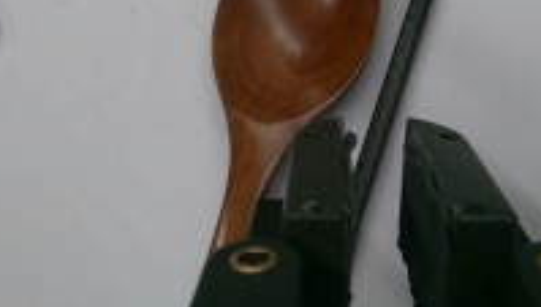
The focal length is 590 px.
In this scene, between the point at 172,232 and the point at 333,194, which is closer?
the point at 333,194

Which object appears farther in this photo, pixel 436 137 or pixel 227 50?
pixel 227 50

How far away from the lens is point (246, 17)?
14.7 centimetres

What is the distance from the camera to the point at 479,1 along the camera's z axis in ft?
0.491

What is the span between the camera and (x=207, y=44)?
0.530 feet

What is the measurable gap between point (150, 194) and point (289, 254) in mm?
84

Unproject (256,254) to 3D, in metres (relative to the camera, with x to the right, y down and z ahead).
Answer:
(-0.001, 0.012, 0.071)

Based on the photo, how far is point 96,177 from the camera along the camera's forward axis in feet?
0.501

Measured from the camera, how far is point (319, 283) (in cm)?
7.1

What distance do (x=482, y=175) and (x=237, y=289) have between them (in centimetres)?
3.6

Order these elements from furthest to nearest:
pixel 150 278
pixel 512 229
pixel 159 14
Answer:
pixel 159 14, pixel 150 278, pixel 512 229

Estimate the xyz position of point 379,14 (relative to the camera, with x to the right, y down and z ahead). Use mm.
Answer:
(29, -37, 154)

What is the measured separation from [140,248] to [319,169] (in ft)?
0.242

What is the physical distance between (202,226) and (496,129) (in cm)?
7.3

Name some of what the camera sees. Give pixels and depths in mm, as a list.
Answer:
- wooden spoon (289, 12): 143 mm

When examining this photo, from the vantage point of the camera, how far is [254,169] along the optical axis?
0.130 metres

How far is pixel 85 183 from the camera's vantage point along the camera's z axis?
6.02 inches

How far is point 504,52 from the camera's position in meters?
0.143
